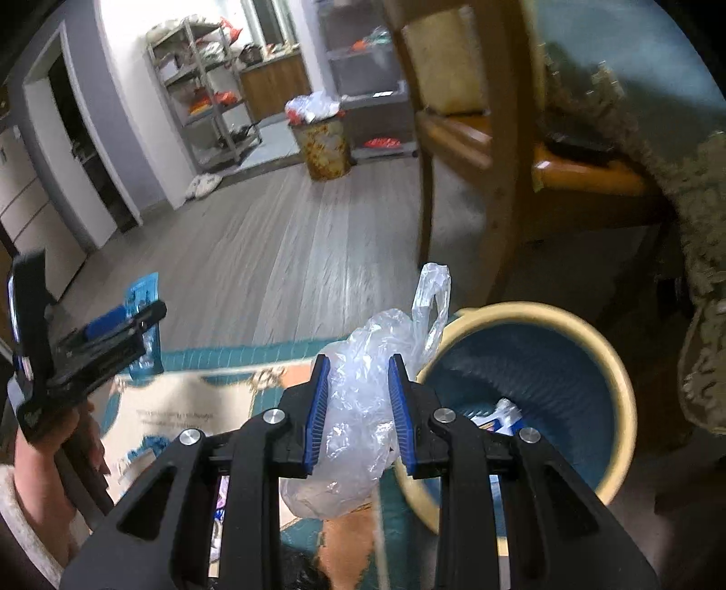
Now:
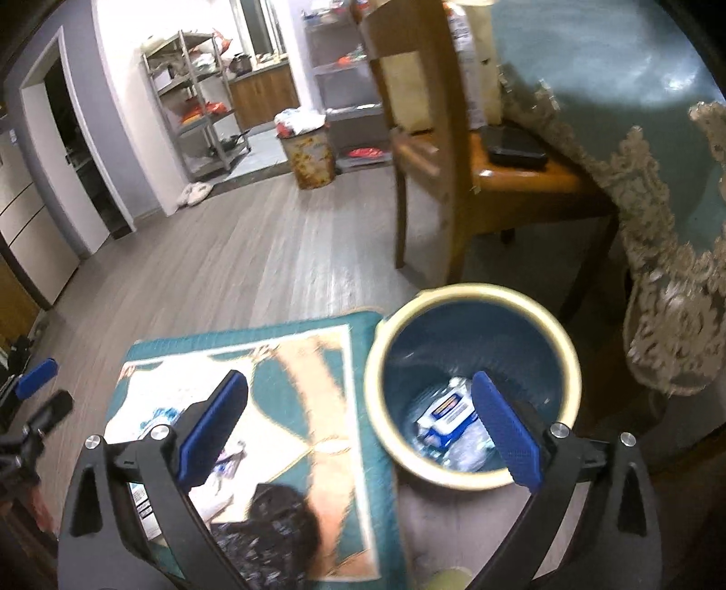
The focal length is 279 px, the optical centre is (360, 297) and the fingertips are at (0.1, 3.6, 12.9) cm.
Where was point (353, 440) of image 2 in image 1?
[372, 495]
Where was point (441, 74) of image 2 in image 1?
[507, 37]
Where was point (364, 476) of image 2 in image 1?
[384, 538]
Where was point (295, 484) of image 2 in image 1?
[303, 541]
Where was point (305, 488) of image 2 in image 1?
[315, 545]
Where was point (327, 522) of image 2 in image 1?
[341, 583]
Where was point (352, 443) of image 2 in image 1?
[371, 498]
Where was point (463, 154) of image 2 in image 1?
[524, 142]
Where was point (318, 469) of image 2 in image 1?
[330, 526]
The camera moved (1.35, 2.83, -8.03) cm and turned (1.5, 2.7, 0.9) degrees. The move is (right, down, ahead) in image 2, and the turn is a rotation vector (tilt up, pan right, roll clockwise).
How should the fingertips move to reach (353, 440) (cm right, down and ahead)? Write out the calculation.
Match in image 1: (372, 495)
Lens distortion: too large to triangulate
Depth by eye: about 28.8 cm
Right of the camera: about -0.8 cm
Down from the camera: about 16.2 cm
Offset = (right, down, depth) - fingertips = (-0.8, 16.2, 28.8) - (0.1, 3.6, 12.9) = (-0.9, 12.6, 15.9) cm
Would the fingertips close on that exact spot? no
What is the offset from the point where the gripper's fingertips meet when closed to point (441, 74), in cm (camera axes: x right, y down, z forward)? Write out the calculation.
Match in image 1: (507, 37)
Lens distortion: too large to triangulate
Depth by eye: about 18.5 cm
Right of the camera: about 7.4 cm
Down from the camera: about -20.3 cm
Offset = (right, down, depth) - fingertips = (7.4, -20.3, 18.5) - (0.1, 3.6, 12.9) = (7.3, -23.9, 5.6) cm
Would the fingertips close on that exact spot? no
